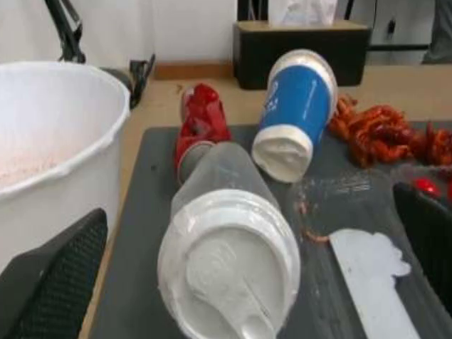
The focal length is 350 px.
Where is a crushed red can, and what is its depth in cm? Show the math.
Location: (203, 119)
Opposite edges: (179, 132), (230, 138)
Span in pixels = sqrt((230 - 179)^2 + (138 - 132)^2) = 51 px
Real span ≈ 5.8 cm
Depth = focal length * real span / span in pixels = 350 * 5.8 / 51 = 39.8 cm
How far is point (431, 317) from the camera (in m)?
0.254
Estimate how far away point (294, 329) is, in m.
0.255
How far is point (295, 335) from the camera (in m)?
0.252
